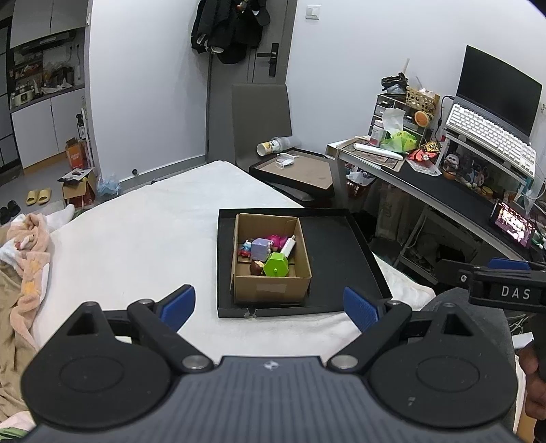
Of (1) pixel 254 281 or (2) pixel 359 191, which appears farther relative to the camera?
(2) pixel 359 191

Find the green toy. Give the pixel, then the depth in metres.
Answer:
(275, 268), 0.532 metres

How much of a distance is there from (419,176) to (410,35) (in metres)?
0.629

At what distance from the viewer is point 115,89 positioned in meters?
1.183

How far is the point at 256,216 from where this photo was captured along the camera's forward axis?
23.28 inches

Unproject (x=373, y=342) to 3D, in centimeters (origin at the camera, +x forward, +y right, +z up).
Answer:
(6.7, 3.1, -3.5)

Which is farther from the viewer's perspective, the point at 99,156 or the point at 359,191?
the point at 99,156

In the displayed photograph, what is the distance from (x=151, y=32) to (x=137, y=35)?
0.328ft

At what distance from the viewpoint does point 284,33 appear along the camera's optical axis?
41.95 inches

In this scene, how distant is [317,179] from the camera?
39.96 inches

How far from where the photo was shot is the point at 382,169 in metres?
0.613

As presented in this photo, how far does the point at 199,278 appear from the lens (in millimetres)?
544

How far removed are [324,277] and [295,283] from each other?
0.497 feet

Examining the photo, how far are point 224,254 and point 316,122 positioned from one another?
898 mm

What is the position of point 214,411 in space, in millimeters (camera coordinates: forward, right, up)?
(42, -12, -38)

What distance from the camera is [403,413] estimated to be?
0.037 metres

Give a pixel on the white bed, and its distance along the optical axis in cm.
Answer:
(136,245), 60.0 cm

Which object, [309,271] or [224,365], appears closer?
[224,365]

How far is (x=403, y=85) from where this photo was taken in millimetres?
728
